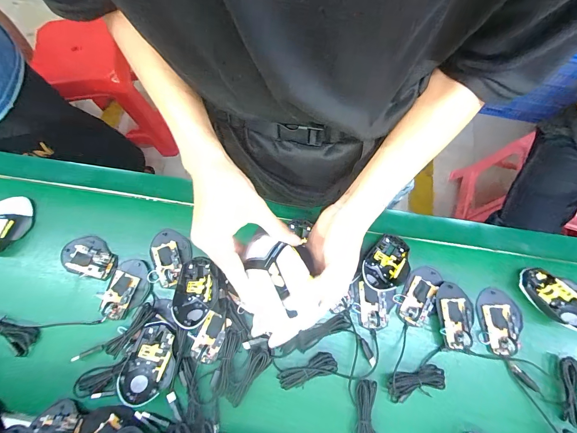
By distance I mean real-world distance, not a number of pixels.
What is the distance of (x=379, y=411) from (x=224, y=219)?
16.54 inches

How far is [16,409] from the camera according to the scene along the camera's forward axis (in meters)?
0.470

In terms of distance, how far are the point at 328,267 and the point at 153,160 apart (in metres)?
1.232

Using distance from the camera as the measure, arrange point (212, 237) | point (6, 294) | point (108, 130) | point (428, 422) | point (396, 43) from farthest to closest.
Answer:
point (108, 130) → point (6, 294) → point (428, 422) → point (212, 237) → point (396, 43)

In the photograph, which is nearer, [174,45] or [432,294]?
[174,45]

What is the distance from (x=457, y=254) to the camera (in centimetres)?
55.6

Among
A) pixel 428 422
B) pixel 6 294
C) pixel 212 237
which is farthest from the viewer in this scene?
pixel 6 294

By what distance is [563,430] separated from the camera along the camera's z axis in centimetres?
45.1

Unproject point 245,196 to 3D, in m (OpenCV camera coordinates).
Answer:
(-0.045, -0.021, 0.307)

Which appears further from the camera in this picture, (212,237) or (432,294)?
(432,294)

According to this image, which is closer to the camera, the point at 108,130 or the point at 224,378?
the point at 224,378

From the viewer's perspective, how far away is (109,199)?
0.615 m

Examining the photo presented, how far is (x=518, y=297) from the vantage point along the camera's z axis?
519mm

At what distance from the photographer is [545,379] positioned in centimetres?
48.1

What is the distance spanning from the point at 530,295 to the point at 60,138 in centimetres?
115.3

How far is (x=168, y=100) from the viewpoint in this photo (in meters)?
0.311

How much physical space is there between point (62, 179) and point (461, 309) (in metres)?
0.822

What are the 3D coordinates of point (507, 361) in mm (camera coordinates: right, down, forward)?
(368, 243, 493)

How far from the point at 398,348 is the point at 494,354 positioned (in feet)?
0.517

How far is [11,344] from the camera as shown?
50.3 cm

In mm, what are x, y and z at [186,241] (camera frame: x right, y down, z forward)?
(-195, 48, 560)

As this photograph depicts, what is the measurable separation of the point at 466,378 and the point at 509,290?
0.173m

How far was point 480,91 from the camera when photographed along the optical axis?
0.302 m
